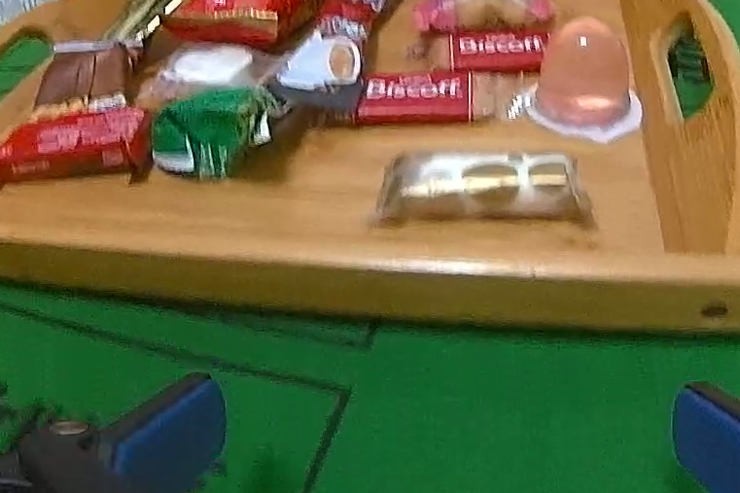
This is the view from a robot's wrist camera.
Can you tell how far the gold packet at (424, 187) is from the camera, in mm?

Relative to the camera, the gold packet at (424, 187) sits at a depth of 228 mm.

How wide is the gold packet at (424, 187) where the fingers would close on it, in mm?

The gold packet at (424, 187) is roughly 21 mm across.

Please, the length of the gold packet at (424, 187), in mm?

The longest measurement of the gold packet at (424, 187) is around 64 mm.

